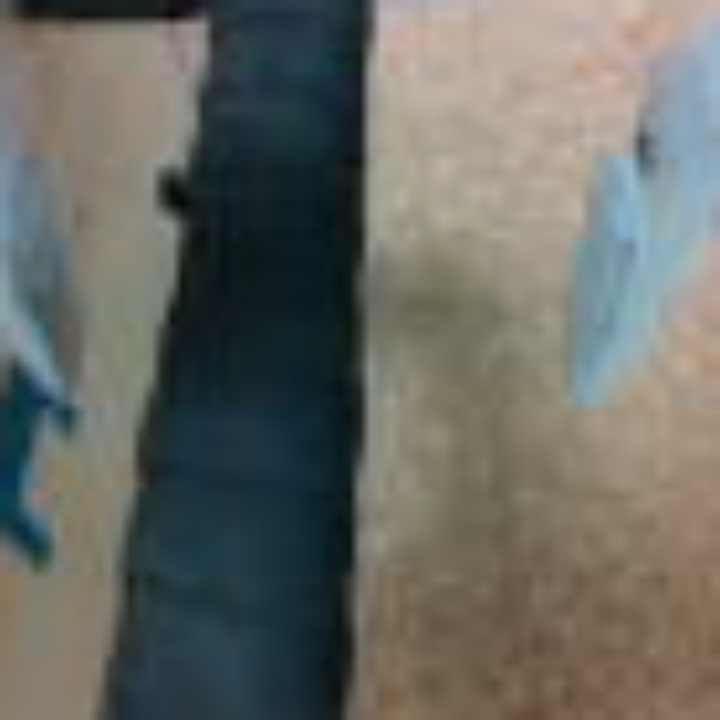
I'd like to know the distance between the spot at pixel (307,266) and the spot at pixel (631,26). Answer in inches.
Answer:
11 inches
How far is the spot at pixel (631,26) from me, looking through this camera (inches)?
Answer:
15 inches
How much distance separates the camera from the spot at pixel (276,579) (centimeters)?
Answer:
13 centimeters
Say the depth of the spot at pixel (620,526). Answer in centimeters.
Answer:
29 centimeters
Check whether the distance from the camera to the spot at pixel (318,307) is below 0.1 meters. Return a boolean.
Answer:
False
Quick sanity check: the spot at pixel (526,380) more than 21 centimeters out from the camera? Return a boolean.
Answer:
True
